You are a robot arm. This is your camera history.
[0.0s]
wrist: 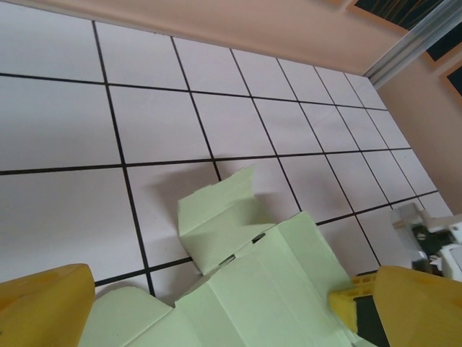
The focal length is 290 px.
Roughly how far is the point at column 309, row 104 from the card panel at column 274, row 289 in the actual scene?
It's about 32.3 cm.
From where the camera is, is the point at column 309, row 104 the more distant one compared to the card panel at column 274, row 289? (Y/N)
Y.
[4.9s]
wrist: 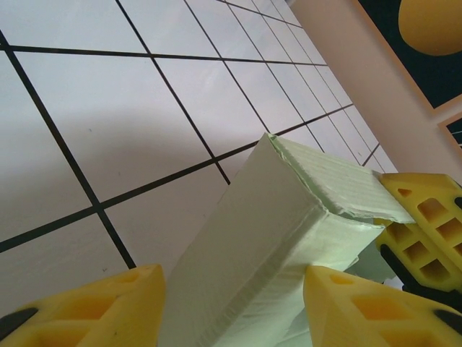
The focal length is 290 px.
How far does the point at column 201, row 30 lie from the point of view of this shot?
That's 30.6 cm.
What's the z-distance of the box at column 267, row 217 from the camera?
Depth: 9.4 cm.
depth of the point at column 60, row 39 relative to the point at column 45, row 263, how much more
5.8 cm.
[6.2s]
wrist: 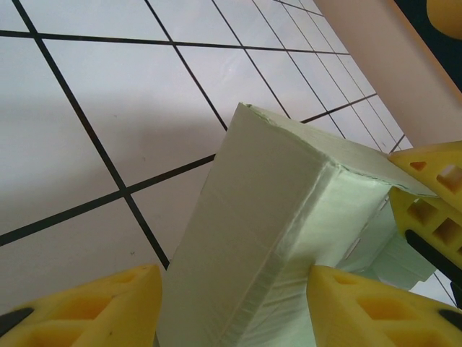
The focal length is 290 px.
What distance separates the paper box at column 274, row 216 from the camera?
It's roughly 7.9 cm from the lens.
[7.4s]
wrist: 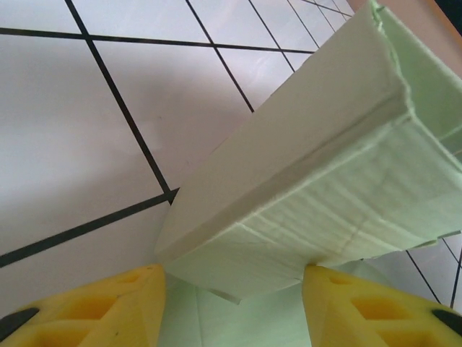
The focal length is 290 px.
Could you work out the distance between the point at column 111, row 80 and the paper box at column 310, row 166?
approx 13.3 cm
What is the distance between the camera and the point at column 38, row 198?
About 10.9 cm.
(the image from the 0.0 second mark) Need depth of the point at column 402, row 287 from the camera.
Looks like 8.1 cm.
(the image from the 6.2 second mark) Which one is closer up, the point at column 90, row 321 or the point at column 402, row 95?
The point at column 90, row 321 is in front.
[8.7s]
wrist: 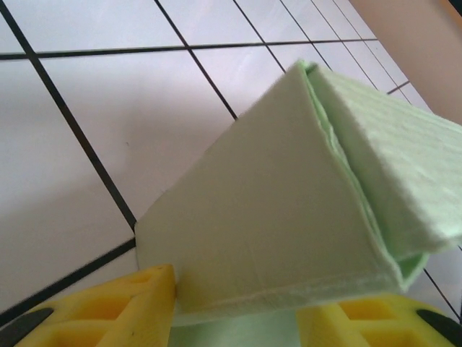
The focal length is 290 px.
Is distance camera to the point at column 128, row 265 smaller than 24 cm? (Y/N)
Y.
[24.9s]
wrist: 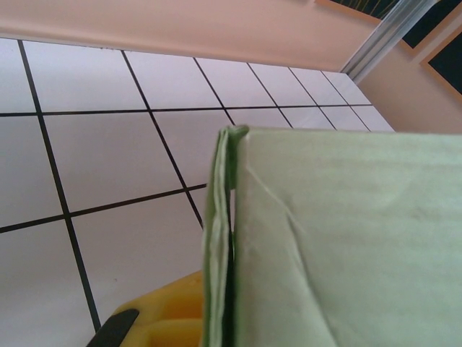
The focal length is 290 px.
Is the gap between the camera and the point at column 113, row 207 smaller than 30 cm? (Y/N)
Y.
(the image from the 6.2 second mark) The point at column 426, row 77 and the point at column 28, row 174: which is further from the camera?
It would be the point at column 426, row 77.
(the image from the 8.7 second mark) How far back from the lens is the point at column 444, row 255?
Looks like 28.3 cm.
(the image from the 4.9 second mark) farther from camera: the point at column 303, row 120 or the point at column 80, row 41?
The farther one is the point at column 303, row 120.
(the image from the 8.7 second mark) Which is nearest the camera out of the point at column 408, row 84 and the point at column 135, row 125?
The point at column 135, row 125 is closer to the camera.
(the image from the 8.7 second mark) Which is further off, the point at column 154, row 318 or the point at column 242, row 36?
The point at column 242, row 36 is deeper.
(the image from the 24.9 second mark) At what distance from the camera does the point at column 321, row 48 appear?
56.6 cm, roughly.
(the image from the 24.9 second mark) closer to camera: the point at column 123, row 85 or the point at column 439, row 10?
The point at column 123, row 85, it seems.
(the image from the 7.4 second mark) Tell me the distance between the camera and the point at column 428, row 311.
Its depth is about 6.4 cm.
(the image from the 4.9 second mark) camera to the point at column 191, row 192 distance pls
About 19.2 cm from the camera.
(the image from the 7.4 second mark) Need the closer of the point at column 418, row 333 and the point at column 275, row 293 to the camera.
The point at column 418, row 333 sits closer.
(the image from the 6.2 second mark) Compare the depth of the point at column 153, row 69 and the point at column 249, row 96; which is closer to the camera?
The point at column 153, row 69, by the look of it.
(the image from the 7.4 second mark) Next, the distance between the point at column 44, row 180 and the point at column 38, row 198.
approx 0.8 cm
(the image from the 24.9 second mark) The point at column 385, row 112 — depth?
I'd estimate 64.4 cm.
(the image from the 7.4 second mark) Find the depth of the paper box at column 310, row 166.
About 6.1 cm.
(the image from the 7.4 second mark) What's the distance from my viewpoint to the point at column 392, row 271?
It's about 23.5 cm away.
